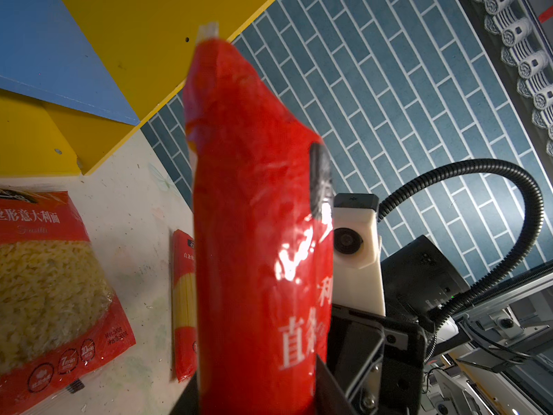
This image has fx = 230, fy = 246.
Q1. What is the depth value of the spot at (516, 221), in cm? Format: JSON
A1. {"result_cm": 65.7}

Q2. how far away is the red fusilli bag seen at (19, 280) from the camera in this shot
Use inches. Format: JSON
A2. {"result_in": 7.8}

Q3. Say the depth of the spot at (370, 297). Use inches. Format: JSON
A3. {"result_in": 5.7}

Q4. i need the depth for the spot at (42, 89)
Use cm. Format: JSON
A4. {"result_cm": 22.1}

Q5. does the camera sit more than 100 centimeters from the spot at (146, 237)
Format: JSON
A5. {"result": false}

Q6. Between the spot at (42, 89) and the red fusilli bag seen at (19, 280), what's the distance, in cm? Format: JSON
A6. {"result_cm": 17.4}

